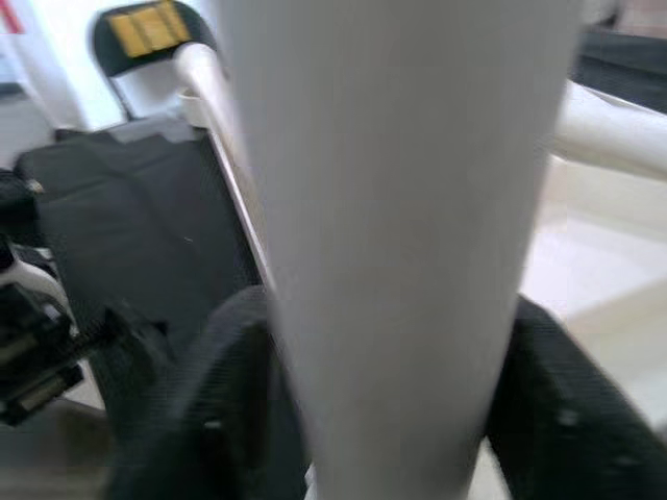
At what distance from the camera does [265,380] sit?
0.229ft

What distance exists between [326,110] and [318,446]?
56 millimetres

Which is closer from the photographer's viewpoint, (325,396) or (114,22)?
(325,396)

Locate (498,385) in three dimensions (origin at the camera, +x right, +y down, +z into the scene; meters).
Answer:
(0.026, 0.022, 0.066)

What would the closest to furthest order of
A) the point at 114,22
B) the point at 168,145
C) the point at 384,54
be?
the point at 384,54 → the point at 168,145 → the point at 114,22

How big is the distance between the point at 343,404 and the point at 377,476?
0.016 meters

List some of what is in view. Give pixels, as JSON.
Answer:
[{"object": "leg", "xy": [396, 239]}]

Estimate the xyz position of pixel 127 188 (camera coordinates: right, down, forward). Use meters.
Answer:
(-0.201, -0.056, 0.410)

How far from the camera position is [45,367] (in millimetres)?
204

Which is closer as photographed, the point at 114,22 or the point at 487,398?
the point at 487,398

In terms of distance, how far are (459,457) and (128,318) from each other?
181 mm

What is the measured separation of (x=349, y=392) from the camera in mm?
62

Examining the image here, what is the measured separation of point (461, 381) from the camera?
0.061 metres

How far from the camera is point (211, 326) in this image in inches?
2.79

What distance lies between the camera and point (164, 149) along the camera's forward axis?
45.7 centimetres

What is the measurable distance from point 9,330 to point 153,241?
0.169m

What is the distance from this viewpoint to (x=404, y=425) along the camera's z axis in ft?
0.205

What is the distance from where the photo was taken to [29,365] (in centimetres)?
20.0
